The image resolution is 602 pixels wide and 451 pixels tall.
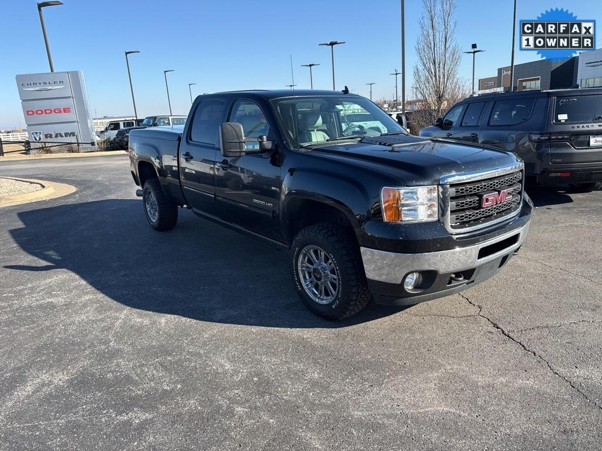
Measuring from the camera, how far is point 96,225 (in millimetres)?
7566

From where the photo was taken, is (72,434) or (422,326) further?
(422,326)

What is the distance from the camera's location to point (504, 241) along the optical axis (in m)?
3.47

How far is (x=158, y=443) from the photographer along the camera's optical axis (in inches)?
96.3

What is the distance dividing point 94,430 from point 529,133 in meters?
7.04

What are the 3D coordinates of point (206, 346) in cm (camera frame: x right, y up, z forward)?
(-74, -94, 344)

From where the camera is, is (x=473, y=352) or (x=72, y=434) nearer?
(x=72, y=434)

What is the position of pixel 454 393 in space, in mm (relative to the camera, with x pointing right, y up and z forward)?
(965, -1057, 2771)

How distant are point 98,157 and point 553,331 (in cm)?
2275

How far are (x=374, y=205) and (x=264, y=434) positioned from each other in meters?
1.65

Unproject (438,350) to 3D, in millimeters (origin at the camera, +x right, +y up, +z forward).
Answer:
(1017, -925, 3271)

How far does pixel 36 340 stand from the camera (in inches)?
143

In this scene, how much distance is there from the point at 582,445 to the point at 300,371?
1663 mm

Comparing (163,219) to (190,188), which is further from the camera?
(163,219)

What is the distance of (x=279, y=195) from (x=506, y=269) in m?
2.59

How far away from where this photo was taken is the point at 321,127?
4.36m

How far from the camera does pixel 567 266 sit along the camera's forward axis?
475 cm

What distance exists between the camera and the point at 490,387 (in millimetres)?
2816

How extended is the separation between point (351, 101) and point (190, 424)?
3.66 metres

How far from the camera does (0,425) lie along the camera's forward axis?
2.65 meters

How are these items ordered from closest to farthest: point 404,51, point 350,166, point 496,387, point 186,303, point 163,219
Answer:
point 496,387, point 350,166, point 186,303, point 163,219, point 404,51

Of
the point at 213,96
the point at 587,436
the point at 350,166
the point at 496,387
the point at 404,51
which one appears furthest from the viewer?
the point at 404,51

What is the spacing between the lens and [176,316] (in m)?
3.96
